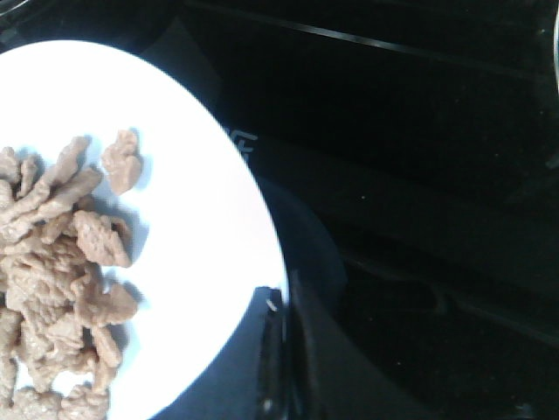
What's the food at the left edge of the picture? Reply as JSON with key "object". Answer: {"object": "pieces of cooked meat"}
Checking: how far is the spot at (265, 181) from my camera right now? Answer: Approx. 197 mm
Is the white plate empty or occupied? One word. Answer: occupied
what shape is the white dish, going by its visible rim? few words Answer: round, with a curved edge
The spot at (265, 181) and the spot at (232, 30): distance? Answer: Approx. 85 mm
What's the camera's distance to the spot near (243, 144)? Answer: Approx. 205 mm
